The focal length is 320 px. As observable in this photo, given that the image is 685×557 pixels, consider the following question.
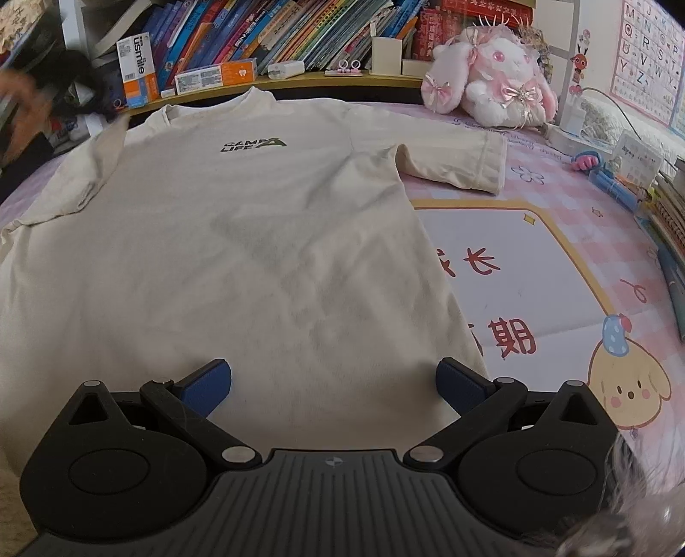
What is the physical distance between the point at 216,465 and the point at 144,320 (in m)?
0.147

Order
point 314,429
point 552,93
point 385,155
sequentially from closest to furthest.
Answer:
point 314,429
point 385,155
point 552,93

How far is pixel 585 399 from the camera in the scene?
62mm

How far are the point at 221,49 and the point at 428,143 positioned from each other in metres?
0.420

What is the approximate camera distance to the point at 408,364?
0.479 feet

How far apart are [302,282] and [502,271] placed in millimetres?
133

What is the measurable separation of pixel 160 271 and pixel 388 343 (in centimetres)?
15.5

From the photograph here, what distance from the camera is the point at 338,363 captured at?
0.489 ft

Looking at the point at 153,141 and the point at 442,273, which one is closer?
the point at 442,273

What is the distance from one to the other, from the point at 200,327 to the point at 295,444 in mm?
84

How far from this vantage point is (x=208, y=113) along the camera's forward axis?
1.353 feet

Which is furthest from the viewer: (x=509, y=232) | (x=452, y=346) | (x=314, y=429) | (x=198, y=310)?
(x=509, y=232)

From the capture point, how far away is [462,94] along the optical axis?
384 millimetres

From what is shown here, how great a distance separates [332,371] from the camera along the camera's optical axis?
147 millimetres

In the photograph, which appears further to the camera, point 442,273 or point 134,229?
point 134,229

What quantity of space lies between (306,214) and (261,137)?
0.183 metres

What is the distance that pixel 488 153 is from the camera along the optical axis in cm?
31.2

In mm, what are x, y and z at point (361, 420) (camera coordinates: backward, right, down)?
(-130, 13, 58)

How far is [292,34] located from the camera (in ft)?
1.425

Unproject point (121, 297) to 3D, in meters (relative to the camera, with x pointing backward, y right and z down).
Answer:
(-0.182, -0.140, 0.007)

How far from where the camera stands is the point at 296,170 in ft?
0.928

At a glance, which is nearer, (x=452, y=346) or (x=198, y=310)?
(x=452, y=346)

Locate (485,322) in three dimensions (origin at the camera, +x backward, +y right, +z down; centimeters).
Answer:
(-16.8, 8.9, 2.1)
